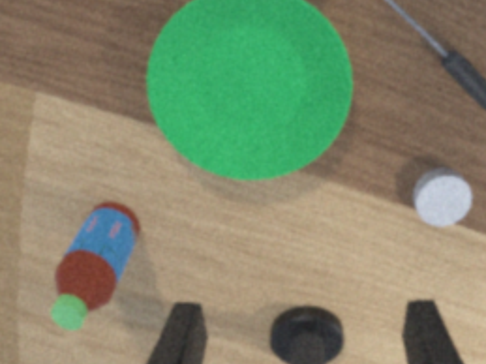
Query: What is the depth value of the screwdriver near (458, 68)?
1. 39.2 centimeters
2. 22.6 centimeters
Result: 1
Query: camera to the surface at (177, 168) distance pls
1. 97.9 centimeters
2. 48.9 centimeters
Result: 2
Query: What's the spatial distance between the surface at (165, 118) and the bottle near (94, 263)?
1. 14.3 centimeters
2. 38.1 centimeters
3. 23.3 centimeters
4. 62.1 centimeters
Result: 1
Query: distance from the screwdriver near (458, 68) to the cap near (442, 198)?
1. 26.5 centimeters
2. 13.1 centimeters
Result: 2
Query: Camera distance of the bottle near (94, 263)?
1. 73.0 centimeters
2. 42.6 centimeters
Result: 2
Query: What's the depth of the cap near (442, 198) in this frame?
1. 15.0 centimeters
2. 45.4 centimeters
3. 26.1 centimeters
Result: 2
